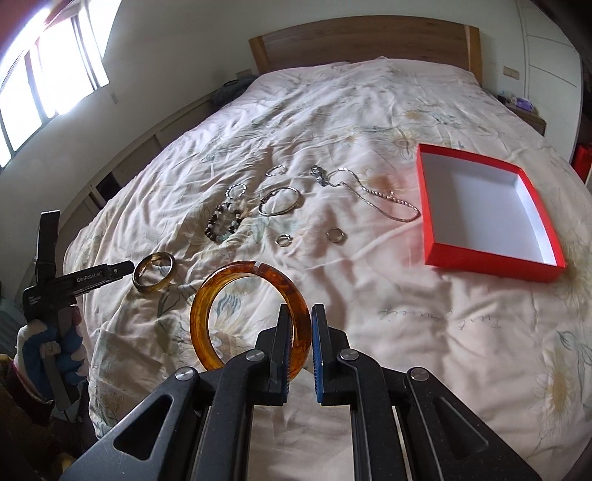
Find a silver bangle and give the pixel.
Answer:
(278, 201)

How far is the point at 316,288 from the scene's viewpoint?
0.240 meters

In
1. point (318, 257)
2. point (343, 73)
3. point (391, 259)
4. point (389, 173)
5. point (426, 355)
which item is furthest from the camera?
point (343, 73)

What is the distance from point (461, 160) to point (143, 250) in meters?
0.586

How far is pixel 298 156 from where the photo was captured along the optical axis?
43.0 cm

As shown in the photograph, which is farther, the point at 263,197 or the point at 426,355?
the point at 263,197

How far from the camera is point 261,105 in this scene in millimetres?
849

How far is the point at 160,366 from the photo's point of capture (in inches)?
7.97

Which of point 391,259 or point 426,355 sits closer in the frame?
point 426,355

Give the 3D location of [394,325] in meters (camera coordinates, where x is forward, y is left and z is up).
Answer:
(0.195, -0.087, -0.069)

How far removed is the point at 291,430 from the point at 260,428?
0.027 meters

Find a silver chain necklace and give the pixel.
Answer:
(373, 195)

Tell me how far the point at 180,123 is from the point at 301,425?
1.998 metres

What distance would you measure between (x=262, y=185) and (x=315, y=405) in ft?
1.163

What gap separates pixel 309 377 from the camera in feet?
0.569

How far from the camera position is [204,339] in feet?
0.407

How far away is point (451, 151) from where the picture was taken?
27.7cm

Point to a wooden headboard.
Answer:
[363,41]

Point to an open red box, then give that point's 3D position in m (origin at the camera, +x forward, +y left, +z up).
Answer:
[485,215], at (0.237, -0.255, 0.051)

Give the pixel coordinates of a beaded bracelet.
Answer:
[223, 222]

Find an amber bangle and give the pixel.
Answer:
[244, 315]

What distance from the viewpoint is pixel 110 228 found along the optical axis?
44.9 centimetres

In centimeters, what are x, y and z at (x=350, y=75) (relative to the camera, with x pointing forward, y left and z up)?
(93.4, -26.2, 94.7)
